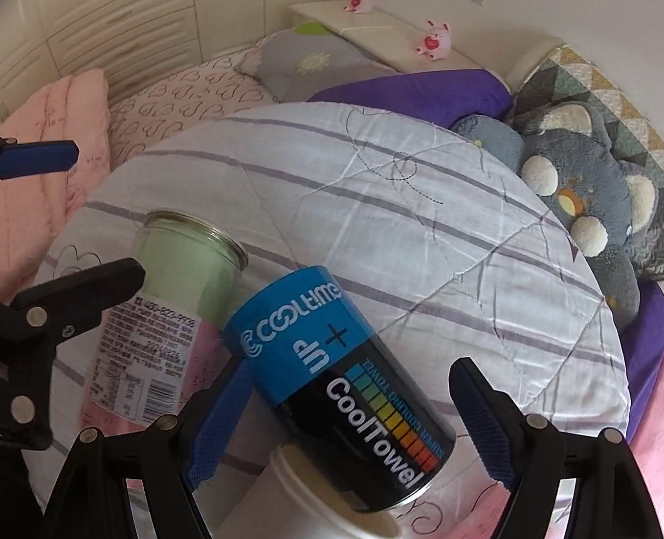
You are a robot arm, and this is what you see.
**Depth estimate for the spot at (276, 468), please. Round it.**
It's roughly 10 cm from the lens.

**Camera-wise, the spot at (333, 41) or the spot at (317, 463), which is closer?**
The spot at (317, 463), I think.

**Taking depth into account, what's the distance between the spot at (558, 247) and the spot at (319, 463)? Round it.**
About 27 cm apart.

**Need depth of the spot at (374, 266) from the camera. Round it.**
Close to 20 cm.

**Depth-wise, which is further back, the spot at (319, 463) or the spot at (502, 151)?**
That's the spot at (502, 151).

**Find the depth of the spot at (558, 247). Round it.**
It's about 23 cm away.

